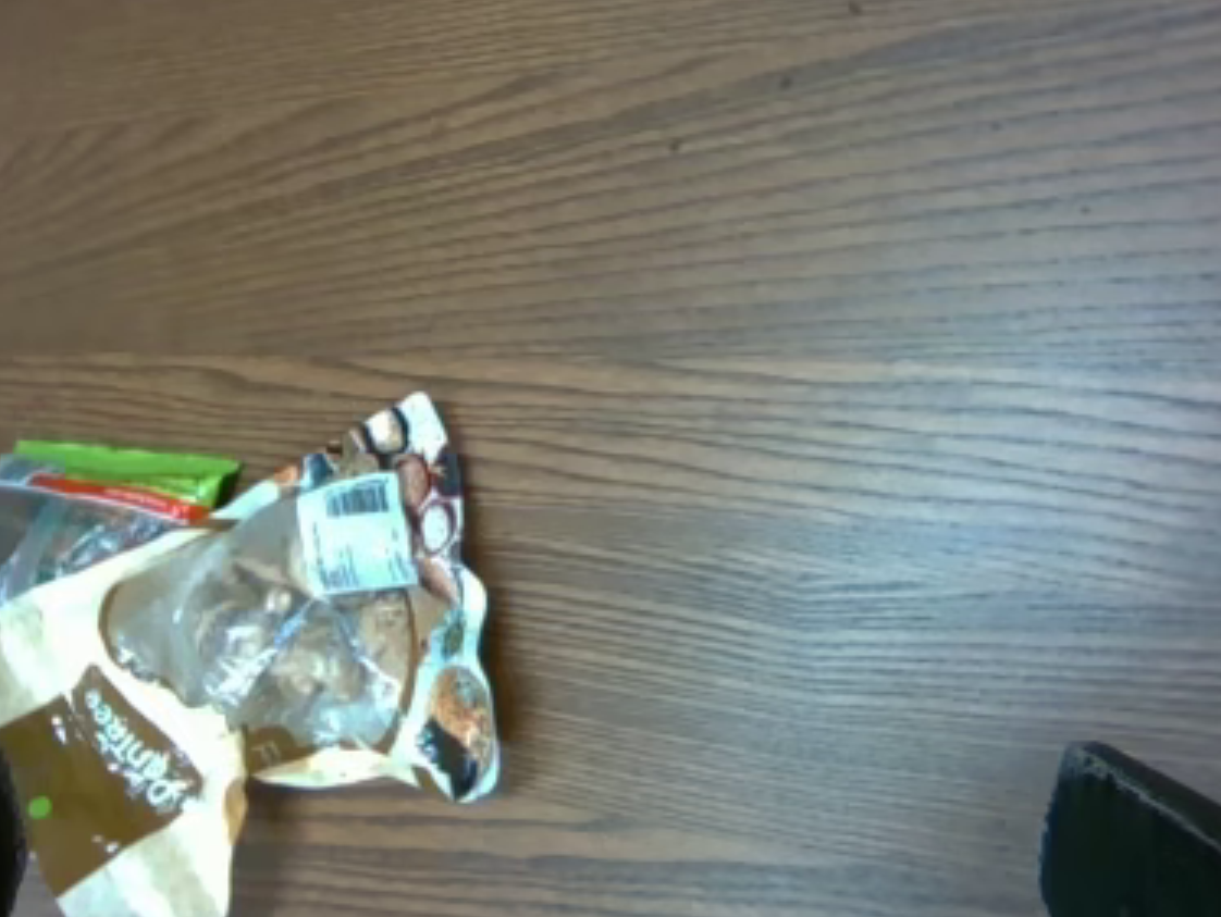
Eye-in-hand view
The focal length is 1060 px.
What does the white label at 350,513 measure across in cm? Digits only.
4.0
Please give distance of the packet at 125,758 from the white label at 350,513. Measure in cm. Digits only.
13.1
